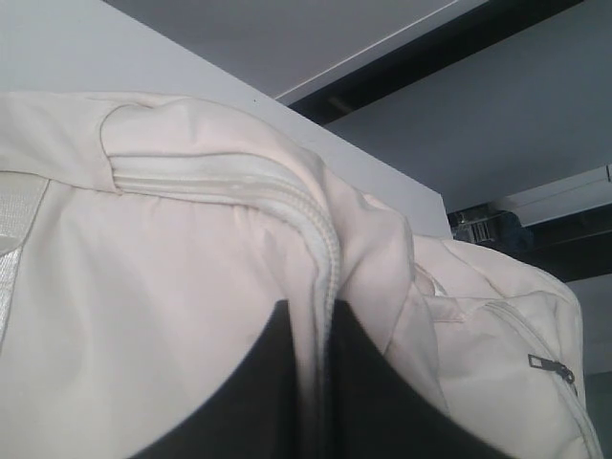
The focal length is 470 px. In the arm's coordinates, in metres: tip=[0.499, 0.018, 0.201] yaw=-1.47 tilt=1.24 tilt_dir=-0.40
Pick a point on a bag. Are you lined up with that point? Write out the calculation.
Bag: at (109, 373)
Going straight down, the gripper lands at: (18, 411)
Error right in the image ≈ 0.021 m
Error up in the image ≈ 0.016 m
Image right, in the arm's axes = (cos(yaw), sin(yaw)) = (cos(-1.47), sin(-1.47)) = (0.101, -0.995)
Image up, in the arm's axes = (-sin(yaw), cos(yaw)) = (0.995, 0.101)
Move = error right · image right + error up · image up = 0.021 · (0.101, -0.995) + 0.016 · (0.995, 0.101) = (0.018, -0.019) m
Target = tip + move = (0.499, 0.018) + (0.018, -0.019) = (0.517, -0.001) m
Length of the move = √(0.018² + (-0.019)²) = 0.026 m
Lined up (within 0.02 m)? 0.026 ≥ 0.02, so no
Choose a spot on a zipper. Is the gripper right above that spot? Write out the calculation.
Zipper: at (504, 311)
Going straight down, the gripper lands at: (18, 411)
Error right in the image ≈ 0.306 m
Error up in the image ≈ 0.117 m
Image right, in the arm's axes = (cos(yaw), sin(yaw)) = (cos(-1.47), sin(-1.47)) = (0.101, -0.995)
Image up, in the arm's axes = (-sin(yaw), cos(yaw)) = (0.995, 0.101)
Move = error right · image right + error up · image up = 0.306 · (0.101, -0.995) + 0.117 · (0.995, 0.101) = (0.147, -0.293) m
Target = tip + move = (0.499, 0.018) + (0.147, -0.293) = (0.646, -0.275) m
Length of the move = √(0.147² + (-0.293)²) = 0.328 m
Lined up (within 0.02 m)? 0.328 ≥ 0.02, so no
